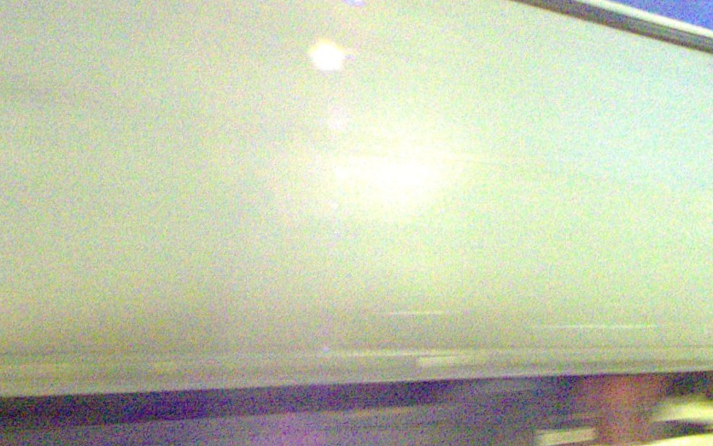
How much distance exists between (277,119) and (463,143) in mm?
1483

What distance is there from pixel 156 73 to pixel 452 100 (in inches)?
84.3

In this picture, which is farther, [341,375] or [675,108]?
[675,108]

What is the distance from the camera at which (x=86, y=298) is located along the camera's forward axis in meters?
4.49

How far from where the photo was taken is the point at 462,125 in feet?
19.5

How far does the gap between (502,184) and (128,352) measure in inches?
116

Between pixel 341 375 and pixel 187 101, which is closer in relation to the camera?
pixel 187 101

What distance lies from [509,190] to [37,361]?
136 inches

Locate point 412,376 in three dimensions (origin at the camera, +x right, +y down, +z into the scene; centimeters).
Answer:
(37, 98, 556)

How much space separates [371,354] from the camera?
5.40 meters

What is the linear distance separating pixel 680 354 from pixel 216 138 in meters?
4.34

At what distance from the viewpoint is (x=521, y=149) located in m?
6.22

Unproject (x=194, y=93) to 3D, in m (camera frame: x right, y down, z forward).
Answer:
(-0.94, -0.72, 4.92)

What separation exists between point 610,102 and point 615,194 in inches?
27.5

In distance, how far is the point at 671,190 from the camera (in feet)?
23.4

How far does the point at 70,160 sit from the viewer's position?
14.8 ft

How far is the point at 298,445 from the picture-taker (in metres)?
5.13

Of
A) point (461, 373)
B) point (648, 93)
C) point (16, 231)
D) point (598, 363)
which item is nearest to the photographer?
point (16, 231)

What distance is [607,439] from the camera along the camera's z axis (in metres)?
6.77

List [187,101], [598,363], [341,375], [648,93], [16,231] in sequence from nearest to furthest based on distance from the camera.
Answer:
[16,231]
[187,101]
[341,375]
[598,363]
[648,93]

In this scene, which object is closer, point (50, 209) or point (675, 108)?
point (50, 209)

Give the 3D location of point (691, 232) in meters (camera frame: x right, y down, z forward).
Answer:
(2.84, 0.09, 7.22)

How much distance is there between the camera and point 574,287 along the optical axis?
6.46 m
